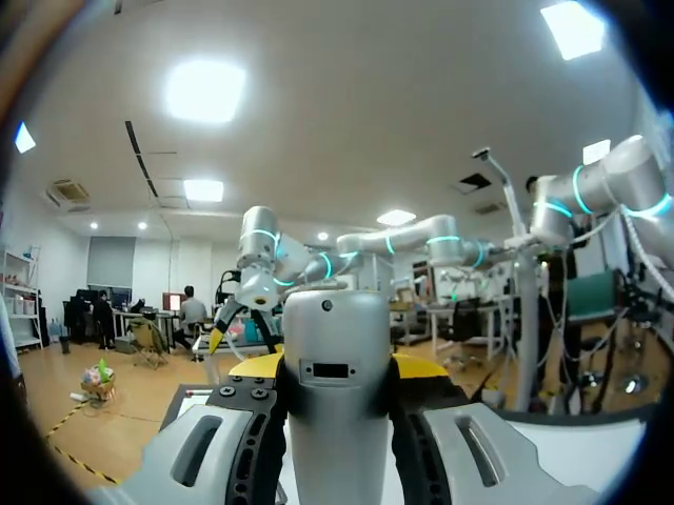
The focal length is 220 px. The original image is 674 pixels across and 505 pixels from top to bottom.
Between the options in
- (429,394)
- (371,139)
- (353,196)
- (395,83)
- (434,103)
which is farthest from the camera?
(353,196)

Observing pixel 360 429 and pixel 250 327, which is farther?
pixel 250 327

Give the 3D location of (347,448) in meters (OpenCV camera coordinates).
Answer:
(0.002, 0.081, 0.071)

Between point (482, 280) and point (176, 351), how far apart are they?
5558 mm

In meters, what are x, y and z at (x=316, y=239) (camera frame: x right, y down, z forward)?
(-0.624, -0.506, 5.301)

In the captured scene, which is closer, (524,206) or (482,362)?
(482,362)

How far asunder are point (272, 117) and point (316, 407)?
2198mm

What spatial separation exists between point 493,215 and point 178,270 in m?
7.02

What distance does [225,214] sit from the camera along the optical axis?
349.2 cm

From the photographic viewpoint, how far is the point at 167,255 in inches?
150.17

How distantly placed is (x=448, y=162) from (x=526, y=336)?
2375 millimetres

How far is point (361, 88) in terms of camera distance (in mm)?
1413

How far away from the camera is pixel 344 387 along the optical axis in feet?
0.25

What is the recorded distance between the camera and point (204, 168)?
2.24 meters

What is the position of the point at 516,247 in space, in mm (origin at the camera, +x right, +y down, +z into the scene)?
(758, -56, 757)

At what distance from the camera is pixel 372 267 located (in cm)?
520.3

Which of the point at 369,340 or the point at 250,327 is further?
the point at 250,327

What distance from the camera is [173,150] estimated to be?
1.72 m

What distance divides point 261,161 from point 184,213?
1941 millimetres

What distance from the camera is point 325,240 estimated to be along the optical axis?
530.9cm

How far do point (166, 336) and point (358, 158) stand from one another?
4530 millimetres

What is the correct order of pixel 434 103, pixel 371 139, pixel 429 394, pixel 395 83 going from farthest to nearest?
pixel 371 139 → pixel 434 103 → pixel 395 83 → pixel 429 394

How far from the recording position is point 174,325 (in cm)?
353.5
